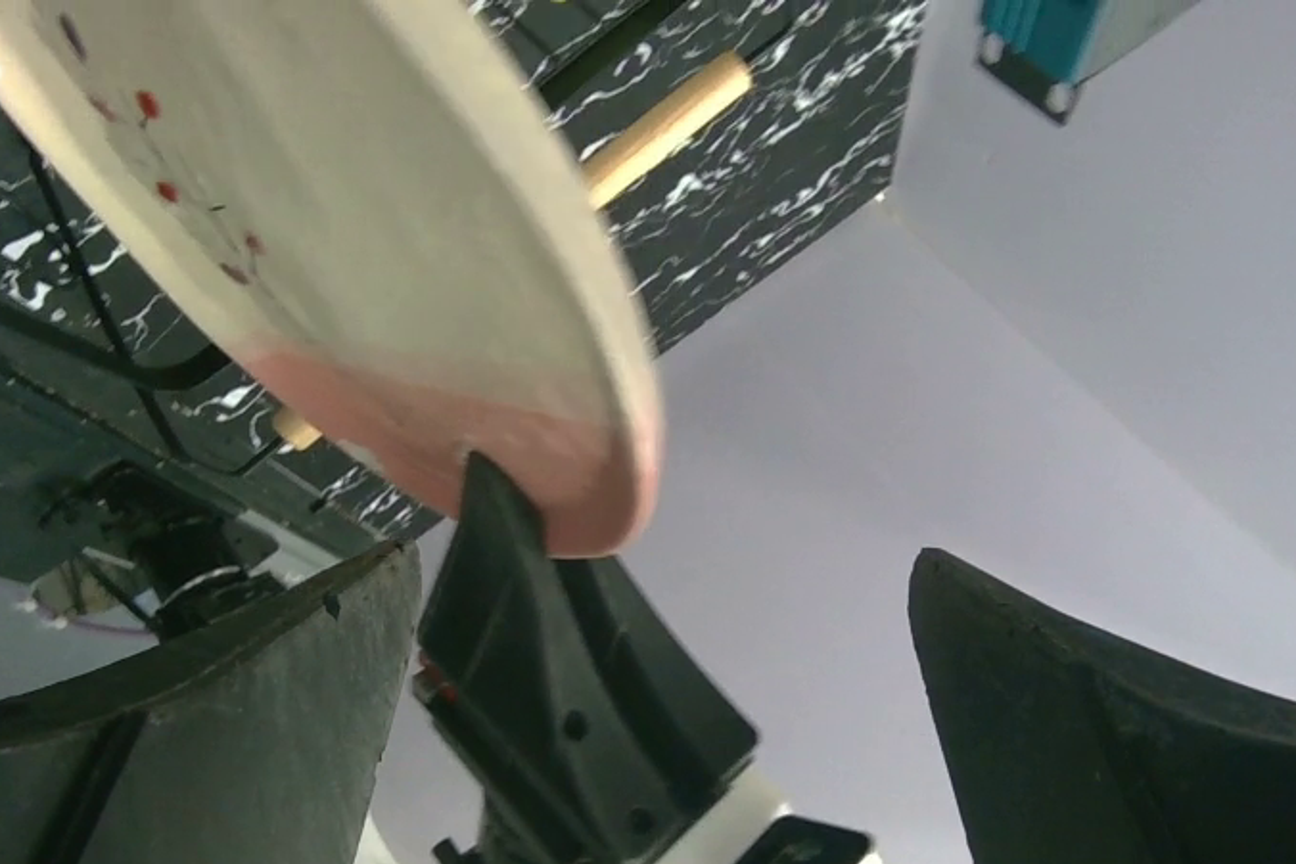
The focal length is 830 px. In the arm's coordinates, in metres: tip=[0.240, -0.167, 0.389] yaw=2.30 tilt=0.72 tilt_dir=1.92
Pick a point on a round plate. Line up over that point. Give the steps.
Round plate: pixel (313, 154)
Going straight down, the gripper lands at: (478, 348)
Gap right in the picture ~ -0.006 m
Gap up in the picture ~ 0.027 m
Picture right, in the arm's axes = (cos(yaw), sin(yaw)) = (cos(2.30), sin(2.30)) = (-0.666, 0.746)
Picture up, in the arm's axes = (-sin(yaw), cos(yaw)) = (-0.746, -0.666)
Move = gap right * picture right + gap up * picture up = -0.006 * (-0.666, 0.746) + 0.027 * (-0.746, -0.666) = (-0.016, -0.022) m
Target = tip + move = (0.240, -0.167) + (-0.016, -0.022) = (0.224, -0.189) m
Distance to move = sqrt((-0.016)**2 + (-0.022)**2) = 0.027 m
Lined up to begin with (within 0.02 m)? 0.027 >= 0.02, so no
